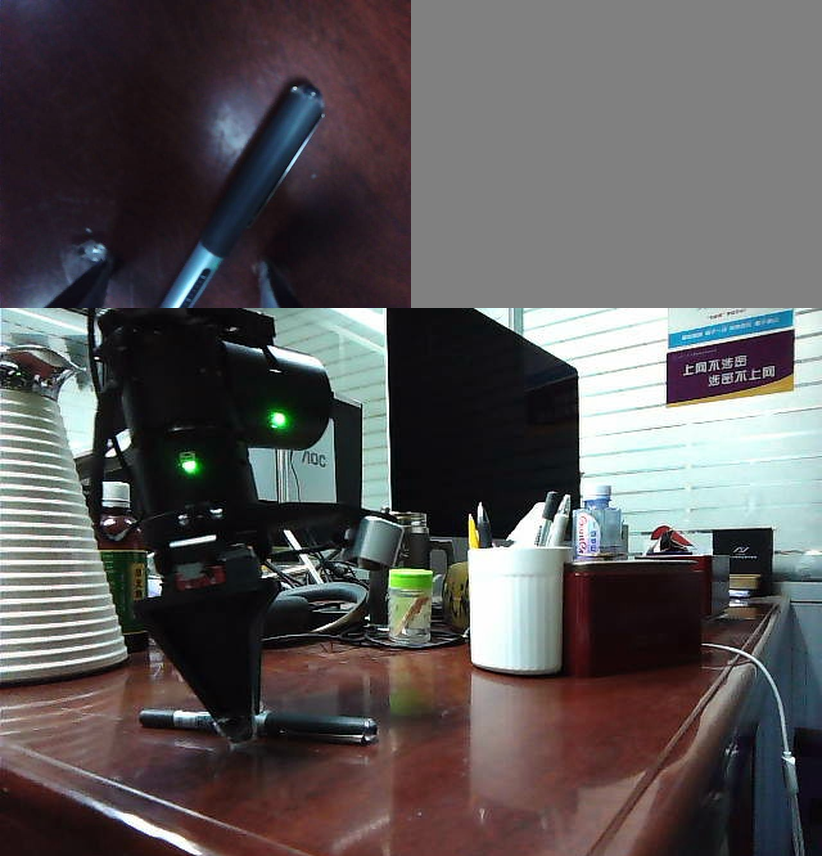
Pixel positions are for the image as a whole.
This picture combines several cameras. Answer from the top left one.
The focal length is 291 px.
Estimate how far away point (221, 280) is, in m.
0.109
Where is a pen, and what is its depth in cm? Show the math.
Pixel: (257, 193)
Edges: (227, 189), (260, 211)
Apparent span = √((260 - 227)² + (211 - 189)²) = 40 px
Physical span ≈ 1.4 cm
Distance from the camera = focal length × physical span / apparent span = 291 × 1.4 / 40 = 10.2 cm
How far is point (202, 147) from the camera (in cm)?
9.6
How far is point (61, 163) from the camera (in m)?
0.095
